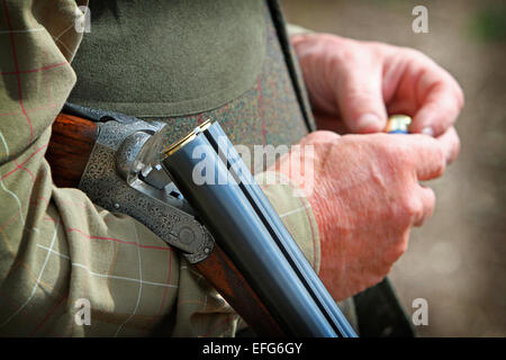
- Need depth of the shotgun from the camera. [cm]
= 63.1
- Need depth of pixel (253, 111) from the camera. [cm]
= 80.0
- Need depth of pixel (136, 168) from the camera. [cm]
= 64.1
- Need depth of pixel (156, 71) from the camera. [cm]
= 71.5
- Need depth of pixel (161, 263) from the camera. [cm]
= 64.6
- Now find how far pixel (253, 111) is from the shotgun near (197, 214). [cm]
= 20.0
